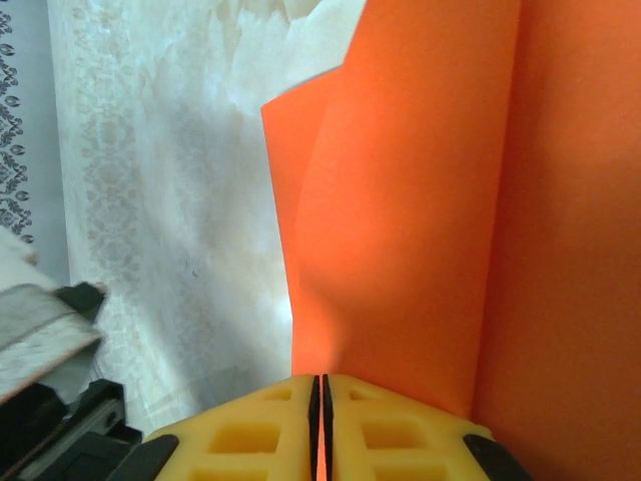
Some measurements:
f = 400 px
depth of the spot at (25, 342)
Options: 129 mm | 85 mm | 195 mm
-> 85 mm
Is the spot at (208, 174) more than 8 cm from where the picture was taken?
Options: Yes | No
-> Yes
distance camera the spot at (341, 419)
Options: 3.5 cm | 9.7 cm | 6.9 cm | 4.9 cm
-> 6.9 cm
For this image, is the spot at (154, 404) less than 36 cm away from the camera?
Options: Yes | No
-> Yes
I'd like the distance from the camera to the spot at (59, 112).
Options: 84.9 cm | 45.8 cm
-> 45.8 cm
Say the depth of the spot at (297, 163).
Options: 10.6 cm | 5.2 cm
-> 10.6 cm
